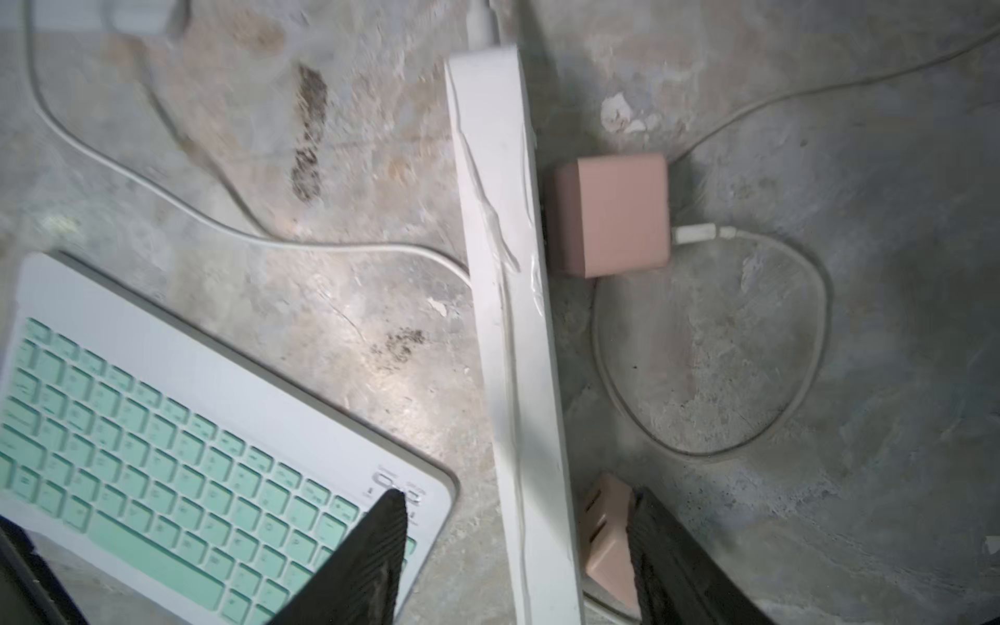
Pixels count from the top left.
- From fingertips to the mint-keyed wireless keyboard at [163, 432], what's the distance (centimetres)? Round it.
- Around 22 centimetres, I'd say.
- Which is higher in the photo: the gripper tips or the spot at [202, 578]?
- In the photo, the gripper tips appear higher than the spot at [202, 578].
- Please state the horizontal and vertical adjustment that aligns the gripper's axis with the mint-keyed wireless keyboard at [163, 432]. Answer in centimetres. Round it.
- Go 19 centimetres to the left and 6 centimetres down.
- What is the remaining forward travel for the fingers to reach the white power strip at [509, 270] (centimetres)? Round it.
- Approximately 6 centimetres.
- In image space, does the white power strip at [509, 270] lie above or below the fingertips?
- The white power strip at [509, 270] appears above the fingertips in the shot.
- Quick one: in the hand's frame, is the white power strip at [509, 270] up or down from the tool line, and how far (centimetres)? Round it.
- The TCP, moving up or down in the gripper's own frame to center on the white power strip at [509, 270], needs to go 4 centimetres up.
